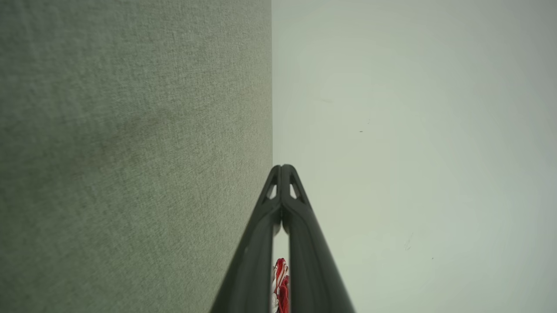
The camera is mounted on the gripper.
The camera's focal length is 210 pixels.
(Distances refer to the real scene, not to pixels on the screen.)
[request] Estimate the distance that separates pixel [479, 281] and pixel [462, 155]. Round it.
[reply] 33cm
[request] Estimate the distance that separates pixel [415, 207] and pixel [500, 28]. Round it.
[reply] 34cm
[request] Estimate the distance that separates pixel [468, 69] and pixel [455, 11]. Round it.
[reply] 10cm
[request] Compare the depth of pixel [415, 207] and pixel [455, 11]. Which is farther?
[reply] pixel [415, 207]
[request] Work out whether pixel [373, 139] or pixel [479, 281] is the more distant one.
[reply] pixel [479, 281]
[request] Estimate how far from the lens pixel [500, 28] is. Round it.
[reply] 33cm
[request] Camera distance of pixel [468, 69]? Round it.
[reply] 33cm
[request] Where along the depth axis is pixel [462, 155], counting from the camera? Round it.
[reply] 37cm
